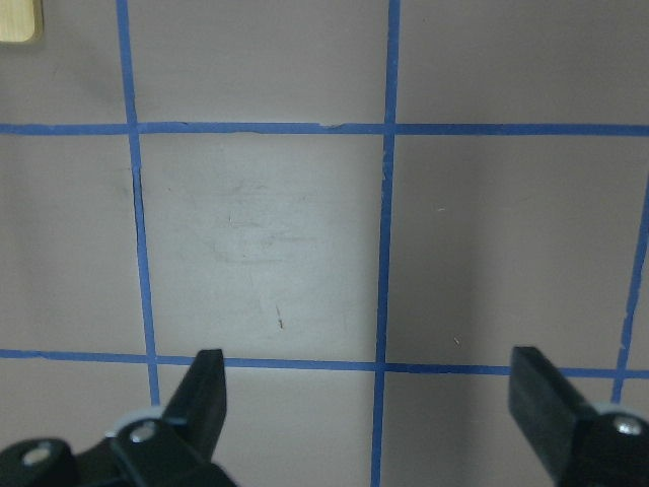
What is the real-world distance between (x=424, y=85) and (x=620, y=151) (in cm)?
18.5

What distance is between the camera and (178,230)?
18.21 inches

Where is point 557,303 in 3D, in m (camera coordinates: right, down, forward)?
(0.217, 0.060, 0.459)

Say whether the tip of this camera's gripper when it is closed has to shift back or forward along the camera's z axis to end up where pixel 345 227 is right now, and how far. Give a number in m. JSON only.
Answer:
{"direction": "forward", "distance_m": 0.294}

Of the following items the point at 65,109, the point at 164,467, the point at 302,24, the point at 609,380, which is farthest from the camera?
the point at 609,380

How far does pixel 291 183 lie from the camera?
1.463 ft

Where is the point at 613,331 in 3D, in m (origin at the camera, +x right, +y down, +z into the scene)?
(0.274, 0.087, 0.462)

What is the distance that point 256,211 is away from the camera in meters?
0.454

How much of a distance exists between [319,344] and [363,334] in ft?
0.150

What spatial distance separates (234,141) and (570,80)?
30.3 cm

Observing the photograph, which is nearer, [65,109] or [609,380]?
[65,109]

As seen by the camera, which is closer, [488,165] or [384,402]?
[488,165]

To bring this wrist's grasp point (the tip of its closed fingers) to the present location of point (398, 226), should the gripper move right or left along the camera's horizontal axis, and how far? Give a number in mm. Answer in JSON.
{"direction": "right", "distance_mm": 50}

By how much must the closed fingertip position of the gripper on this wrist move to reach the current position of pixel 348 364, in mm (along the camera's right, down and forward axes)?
(5, 87, 326)

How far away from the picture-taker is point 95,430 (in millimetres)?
521

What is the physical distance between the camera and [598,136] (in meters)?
0.421

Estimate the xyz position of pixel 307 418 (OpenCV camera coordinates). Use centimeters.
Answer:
(-2.6, 18.7, 50.3)

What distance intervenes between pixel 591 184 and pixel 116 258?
45.9 centimetres

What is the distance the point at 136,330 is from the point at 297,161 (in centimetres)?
24.2

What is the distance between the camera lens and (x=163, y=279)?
0.475 metres

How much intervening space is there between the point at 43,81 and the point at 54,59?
24 millimetres

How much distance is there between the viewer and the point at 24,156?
454 mm

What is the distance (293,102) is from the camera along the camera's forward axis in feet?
1.407

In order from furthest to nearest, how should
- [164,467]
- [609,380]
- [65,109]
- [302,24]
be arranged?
1. [609,380]
2. [65,109]
3. [302,24]
4. [164,467]

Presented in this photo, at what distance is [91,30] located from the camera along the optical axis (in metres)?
0.424

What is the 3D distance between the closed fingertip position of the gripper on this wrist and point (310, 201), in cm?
30.2

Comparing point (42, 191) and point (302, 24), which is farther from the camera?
point (42, 191)
